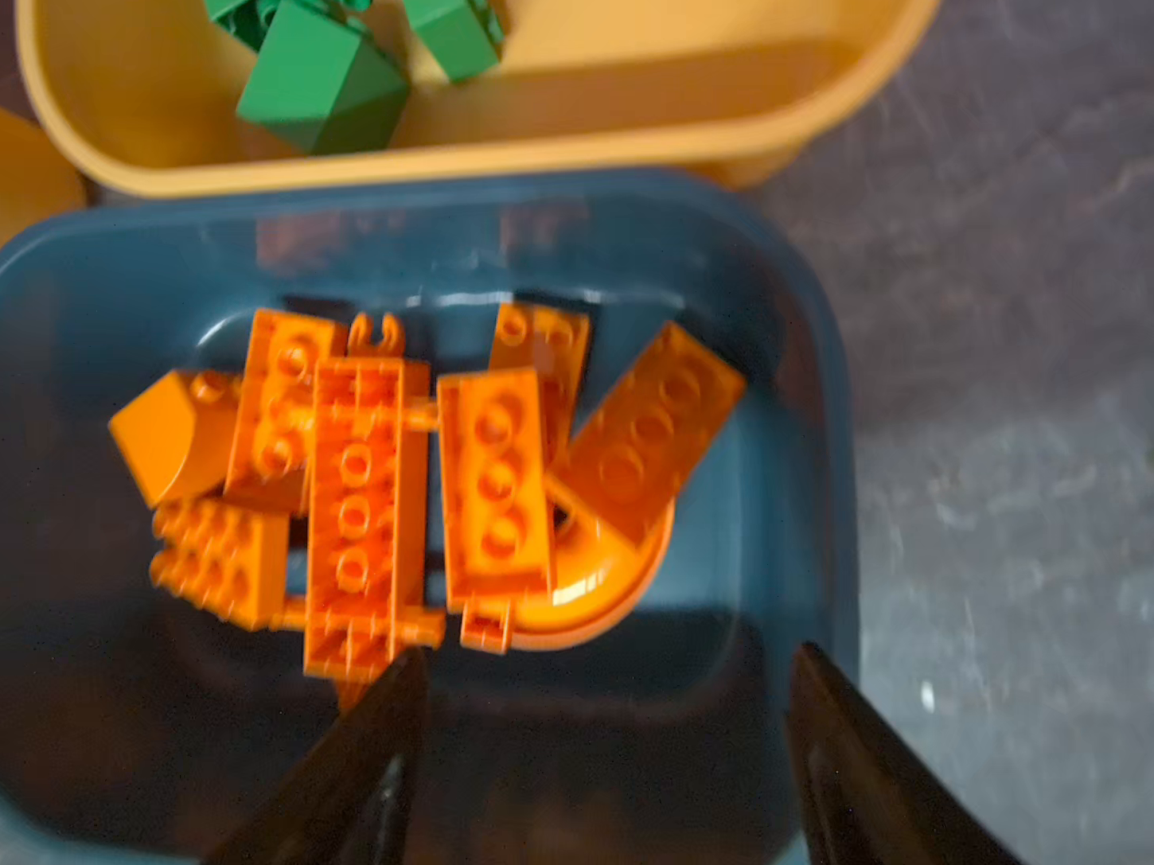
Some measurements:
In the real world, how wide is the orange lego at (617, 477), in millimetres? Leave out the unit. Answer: 33
